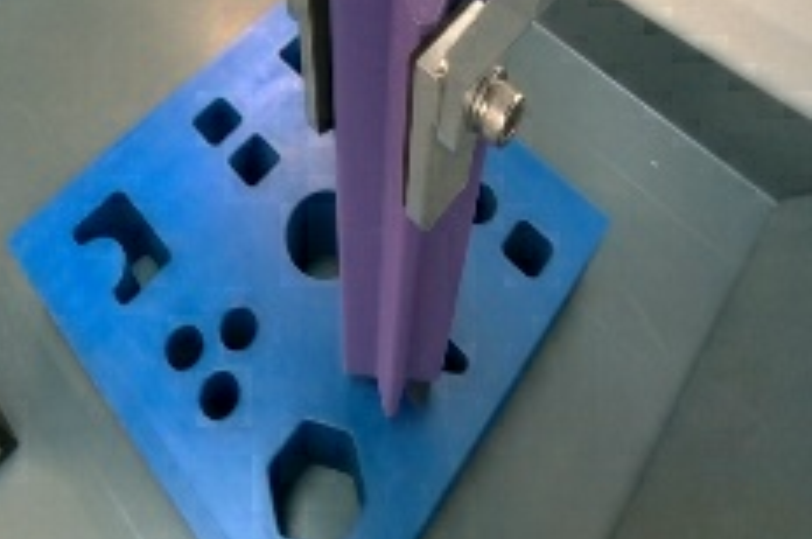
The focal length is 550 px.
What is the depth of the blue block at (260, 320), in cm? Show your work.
True size ≈ 23.6 cm
Opposite edges: (63, 191), (467, 456)
Size in pixels = sqrt((467 - 63)^2 + (456 - 191)^2) = 483 px
Distance = focal length * true size / size in pixels = 550 * 23.6 / 483 = 26.9 cm
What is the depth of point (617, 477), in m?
0.287
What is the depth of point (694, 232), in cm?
35.0
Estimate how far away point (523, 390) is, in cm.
30.6
